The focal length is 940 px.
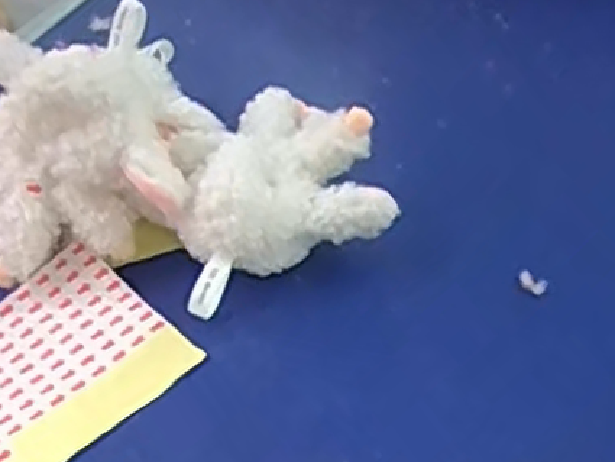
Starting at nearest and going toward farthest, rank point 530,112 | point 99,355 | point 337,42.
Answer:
1. point 99,355
2. point 530,112
3. point 337,42

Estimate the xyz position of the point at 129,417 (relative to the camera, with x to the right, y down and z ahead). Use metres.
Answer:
(-0.082, 0.086, 0.424)

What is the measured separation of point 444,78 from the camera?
0.598 meters

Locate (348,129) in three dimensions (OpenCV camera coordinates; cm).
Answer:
(2.0, -5.1, 48.8)

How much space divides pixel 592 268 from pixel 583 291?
1.5 cm

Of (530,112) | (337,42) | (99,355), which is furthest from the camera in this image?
(337,42)

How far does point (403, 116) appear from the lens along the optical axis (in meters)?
0.573

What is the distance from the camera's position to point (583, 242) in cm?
48.8

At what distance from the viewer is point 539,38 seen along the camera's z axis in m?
0.634

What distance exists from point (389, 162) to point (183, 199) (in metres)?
0.139

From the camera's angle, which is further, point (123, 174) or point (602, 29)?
point (602, 29)

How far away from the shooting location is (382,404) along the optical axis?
0.426 m

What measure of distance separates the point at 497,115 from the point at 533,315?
15.4cm

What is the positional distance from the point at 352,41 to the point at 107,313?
26.5 cm

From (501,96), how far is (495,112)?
0.053 feet

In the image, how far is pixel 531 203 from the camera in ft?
1.670

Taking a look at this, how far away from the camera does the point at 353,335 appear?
45.4 cm

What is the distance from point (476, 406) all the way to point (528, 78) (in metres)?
0.250

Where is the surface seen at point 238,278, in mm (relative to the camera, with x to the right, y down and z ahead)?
(-35, 24, 474)

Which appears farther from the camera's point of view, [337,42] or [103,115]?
[337,42]

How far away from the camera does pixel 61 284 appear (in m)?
0.475

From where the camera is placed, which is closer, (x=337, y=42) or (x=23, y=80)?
(x=23, y=80)

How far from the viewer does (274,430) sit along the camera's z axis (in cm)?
41.6
